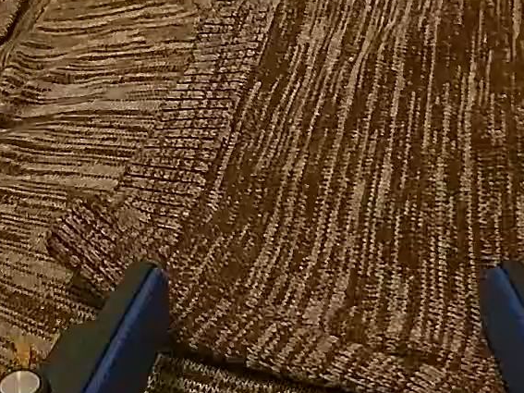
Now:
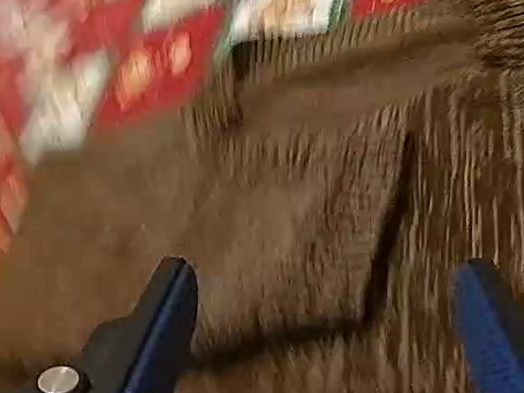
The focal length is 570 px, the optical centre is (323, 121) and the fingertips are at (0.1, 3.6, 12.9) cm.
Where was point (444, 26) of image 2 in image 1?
out of view
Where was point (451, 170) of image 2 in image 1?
[512, 31]
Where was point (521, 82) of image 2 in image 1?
out of view
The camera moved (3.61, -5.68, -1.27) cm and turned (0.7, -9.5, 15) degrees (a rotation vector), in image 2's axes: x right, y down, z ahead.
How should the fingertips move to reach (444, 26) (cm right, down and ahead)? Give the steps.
Same point in image 1: out of view, so can't triangulate
Depth: about 21.5 cm
Right of the camera: about 4.7 cm
Down from the camera: about -3.7 cm
From the fingertips = (right, down, depth) - fingertips = (4.7, -3.7, 21.5) - (0.1, 3.6, 12.9) = (4.6, -7.3, 8.6) cm
Would closing now pinch that exact spot? no
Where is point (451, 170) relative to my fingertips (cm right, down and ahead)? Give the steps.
Same point in image 1: (512, 31)
Lens distortion: small
With the camera's turn undone = (512, 31) rotated by (-0.7, 9.5, -15) degrees = (590, -30)
Shift in y = -30 - 170 = -200 px
Pixels from centre = -30 - 121 = -151 px
Depth = (focal length * move down - pixels from centre * move ahead) / shift = (570 * (-5.68) - (-151) * (-1.27)) / (-200) = (-3237.6 - 191.77) / (-200) = -3429.37 / (-200) = 17.1 cm
Right of the camera = (x - centre x) * depth / focal length = (451 - 323) * 17.1 / 570 = 3.8 cm
Down from the camera = (y - centre y) * depth / focal length = (170 - 121) * 17.1 / 570 = 1.5 cm
From the fingertips = (right, down, depth) - fingertips = (3.8, 1.5, 17.1) - (0.1, 3.6, 12.9) = (3.7, -2.1, 4.2) cm
Would closing now pinch that exact spot? no
